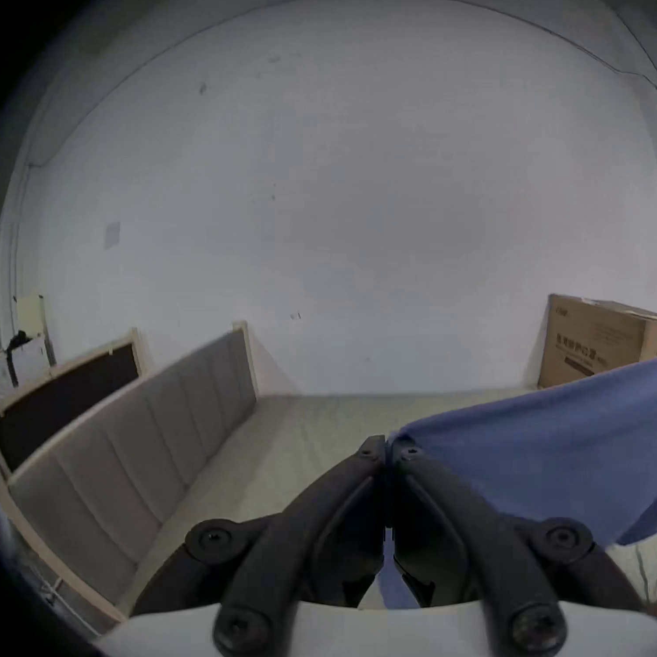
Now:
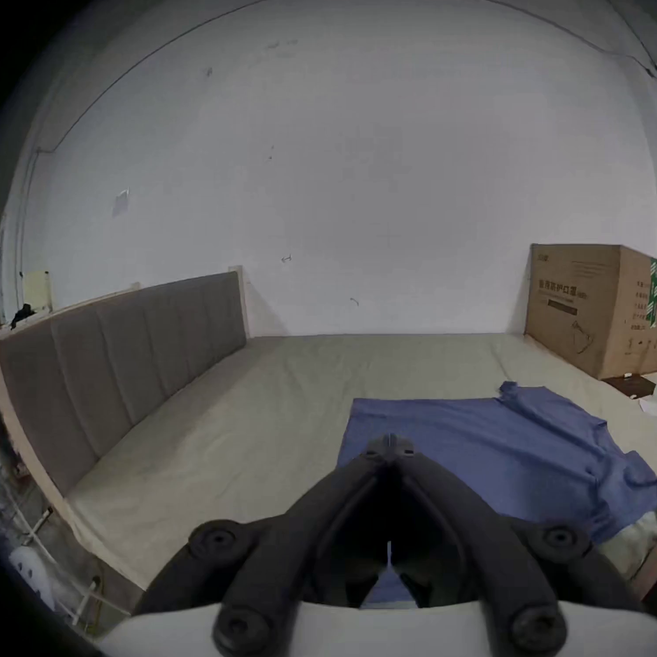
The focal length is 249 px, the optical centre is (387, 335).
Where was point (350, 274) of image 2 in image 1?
[365, 333]
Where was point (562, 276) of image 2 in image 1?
[582, 337]
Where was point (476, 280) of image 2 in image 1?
[494, 335]
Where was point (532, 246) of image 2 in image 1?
[550, 297]
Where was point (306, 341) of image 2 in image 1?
[320, 404]
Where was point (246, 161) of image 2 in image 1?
[245, 201]
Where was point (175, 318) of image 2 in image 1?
[184, 403]
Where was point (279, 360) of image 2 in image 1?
[297, 434]
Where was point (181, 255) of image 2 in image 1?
[178, 303]
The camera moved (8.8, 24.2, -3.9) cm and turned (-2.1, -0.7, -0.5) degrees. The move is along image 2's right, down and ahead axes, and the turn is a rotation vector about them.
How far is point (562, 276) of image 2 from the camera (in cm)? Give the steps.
Match in image 1: (582, 337)
Lens distortion: too large to triangulate
Depth by eye ≈ 91.1 cm
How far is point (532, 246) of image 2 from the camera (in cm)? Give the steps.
Match in image 1: (550, 297)
Lens distortion: too large to triangulate
Depth by eye ≈ 113.5 cm
